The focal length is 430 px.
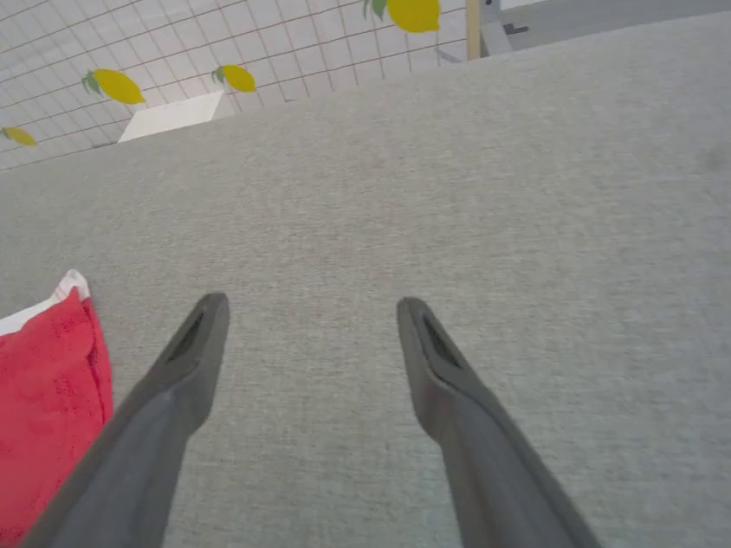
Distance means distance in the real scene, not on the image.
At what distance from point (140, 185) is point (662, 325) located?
293mm

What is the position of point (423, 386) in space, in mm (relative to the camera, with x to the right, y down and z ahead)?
(11, 22, 88)

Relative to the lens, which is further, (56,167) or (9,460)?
(56,167)

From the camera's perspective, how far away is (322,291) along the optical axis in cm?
19.2

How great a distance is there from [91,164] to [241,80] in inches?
20.80

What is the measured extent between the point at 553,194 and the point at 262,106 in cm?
74.3

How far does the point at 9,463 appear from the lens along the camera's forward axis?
0.506 ft

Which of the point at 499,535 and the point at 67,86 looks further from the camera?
the point at 67,86

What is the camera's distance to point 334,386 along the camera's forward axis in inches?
6.49

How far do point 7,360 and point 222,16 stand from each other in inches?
27.36

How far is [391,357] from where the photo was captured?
16.8 cm

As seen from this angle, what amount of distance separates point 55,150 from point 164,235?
953mm

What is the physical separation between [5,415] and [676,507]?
248 millimetres

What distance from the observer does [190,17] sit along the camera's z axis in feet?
2.244

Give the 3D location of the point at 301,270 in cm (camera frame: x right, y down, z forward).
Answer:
(-3.0, -0.2, 20.1)

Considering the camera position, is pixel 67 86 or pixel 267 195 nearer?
pixel 267 195

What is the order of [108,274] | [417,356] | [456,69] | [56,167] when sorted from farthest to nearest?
1. [56,167]
2. [456,69]
3. [108,274]
4. [417,356]

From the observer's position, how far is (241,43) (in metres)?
0.723

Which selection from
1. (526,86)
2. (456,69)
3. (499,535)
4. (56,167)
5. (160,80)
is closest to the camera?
(499,535)

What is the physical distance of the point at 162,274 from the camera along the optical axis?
21.9cm

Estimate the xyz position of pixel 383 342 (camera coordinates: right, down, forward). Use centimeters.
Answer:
(0.7, 2.7, 17.2)

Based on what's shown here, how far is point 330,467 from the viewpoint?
0.148 metres

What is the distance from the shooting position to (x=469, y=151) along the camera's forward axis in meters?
0.230
